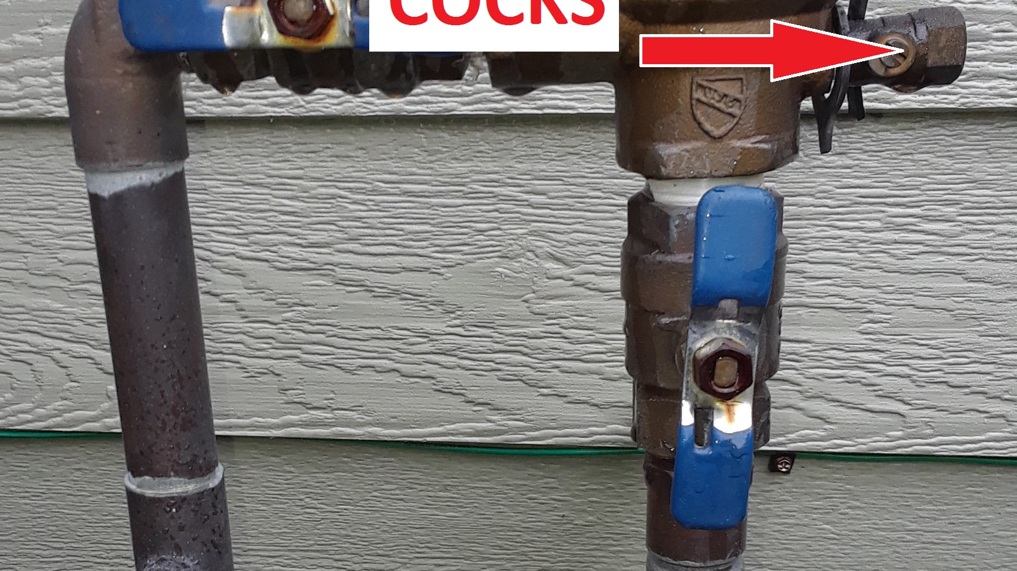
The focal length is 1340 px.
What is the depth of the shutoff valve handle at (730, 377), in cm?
36.8
